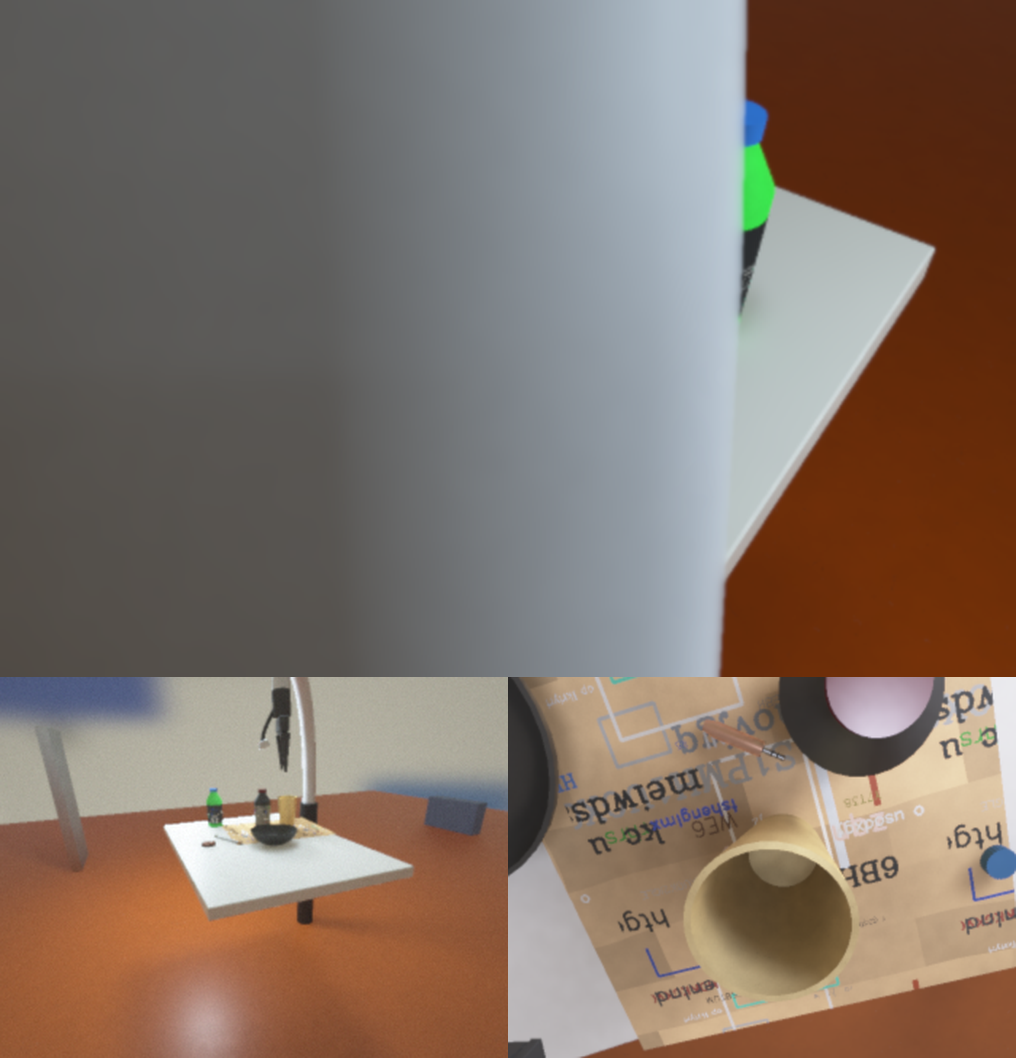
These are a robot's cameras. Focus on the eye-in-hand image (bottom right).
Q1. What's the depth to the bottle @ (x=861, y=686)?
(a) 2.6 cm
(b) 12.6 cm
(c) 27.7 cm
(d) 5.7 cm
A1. (b)

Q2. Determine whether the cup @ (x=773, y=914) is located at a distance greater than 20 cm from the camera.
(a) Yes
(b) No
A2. (a)

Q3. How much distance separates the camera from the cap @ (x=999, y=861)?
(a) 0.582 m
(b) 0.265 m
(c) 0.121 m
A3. (b)

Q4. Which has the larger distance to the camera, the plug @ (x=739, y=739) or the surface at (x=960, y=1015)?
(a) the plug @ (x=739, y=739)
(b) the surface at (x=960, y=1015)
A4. (b)

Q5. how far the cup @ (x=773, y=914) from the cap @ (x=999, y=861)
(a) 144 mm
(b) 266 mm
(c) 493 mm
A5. (a)

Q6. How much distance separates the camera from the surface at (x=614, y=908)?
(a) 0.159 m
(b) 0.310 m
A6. (b)

